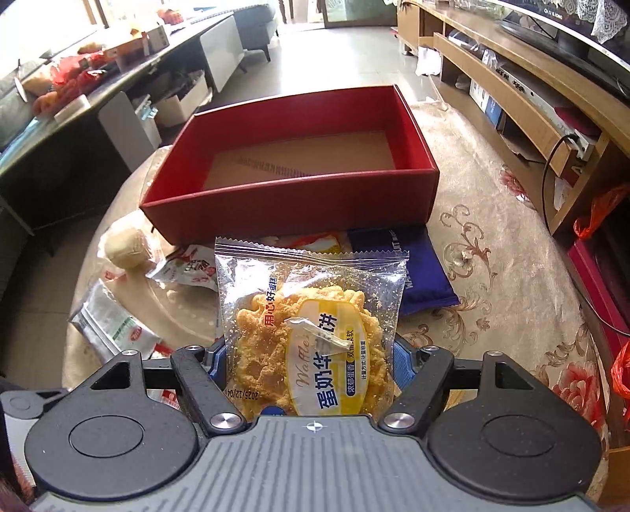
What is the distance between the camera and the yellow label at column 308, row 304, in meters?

0.120 meters.

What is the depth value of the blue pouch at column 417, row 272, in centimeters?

22.8 centimeters.

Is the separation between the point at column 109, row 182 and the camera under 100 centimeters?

Yes.

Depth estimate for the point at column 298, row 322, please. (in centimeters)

11.6 centimeters.

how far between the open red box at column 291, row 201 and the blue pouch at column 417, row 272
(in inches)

4.8 inches.

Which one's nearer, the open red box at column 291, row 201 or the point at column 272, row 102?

The open red box at column 291, row 201.

